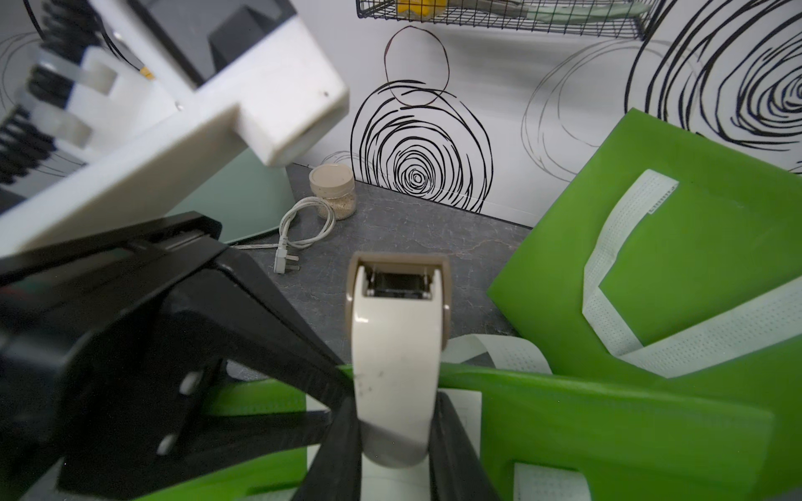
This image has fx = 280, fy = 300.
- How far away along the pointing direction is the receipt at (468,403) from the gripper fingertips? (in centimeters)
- 1.1 centimeters
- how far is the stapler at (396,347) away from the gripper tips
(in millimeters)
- 39 millimeters
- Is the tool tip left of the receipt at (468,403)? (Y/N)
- Y
